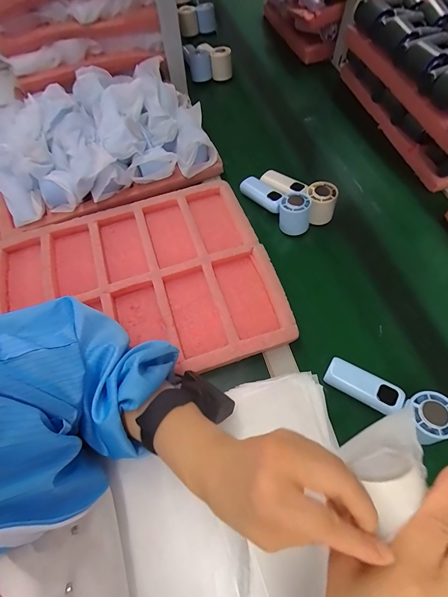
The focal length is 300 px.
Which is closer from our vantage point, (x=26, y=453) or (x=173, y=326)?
(x=26, y=453)

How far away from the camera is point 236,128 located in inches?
50.72

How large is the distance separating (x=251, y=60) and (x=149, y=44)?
535 millimetres

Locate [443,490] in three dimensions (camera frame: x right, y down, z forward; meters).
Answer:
(0.146, 0.128, 0.199)

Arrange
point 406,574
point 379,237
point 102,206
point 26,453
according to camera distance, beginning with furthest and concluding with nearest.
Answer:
point 379,237 → point 102,206 → point 26,453 → point 406,574

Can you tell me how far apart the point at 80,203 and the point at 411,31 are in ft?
2.335

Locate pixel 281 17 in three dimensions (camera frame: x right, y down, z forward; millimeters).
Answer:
(185, -914, 972)

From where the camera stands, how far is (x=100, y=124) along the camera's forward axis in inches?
22.30

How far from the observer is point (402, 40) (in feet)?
1.920

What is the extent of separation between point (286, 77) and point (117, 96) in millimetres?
895

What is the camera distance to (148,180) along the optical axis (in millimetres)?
558

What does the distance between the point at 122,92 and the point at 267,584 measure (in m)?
0.790

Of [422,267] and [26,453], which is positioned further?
[422,267]

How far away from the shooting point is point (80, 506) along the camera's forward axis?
25.4 cm

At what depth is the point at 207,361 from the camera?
1.353 feet

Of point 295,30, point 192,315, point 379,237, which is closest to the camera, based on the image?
point 192,315

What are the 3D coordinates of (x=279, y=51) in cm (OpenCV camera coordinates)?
(20.6, -91.5, 110.8)

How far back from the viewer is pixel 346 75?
30.93 inches

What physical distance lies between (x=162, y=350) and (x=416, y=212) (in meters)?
0.731

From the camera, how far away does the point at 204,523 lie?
323mm

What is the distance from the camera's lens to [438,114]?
0.548 m

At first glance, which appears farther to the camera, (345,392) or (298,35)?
(298,35)

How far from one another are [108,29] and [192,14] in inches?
20.92
